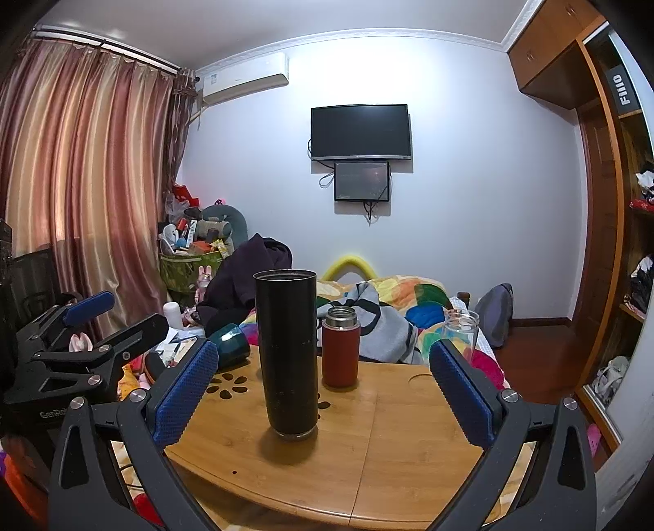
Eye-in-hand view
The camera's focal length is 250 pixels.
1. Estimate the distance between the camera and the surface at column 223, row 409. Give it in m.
0.316
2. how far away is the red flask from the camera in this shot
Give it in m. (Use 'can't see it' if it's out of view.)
0.375
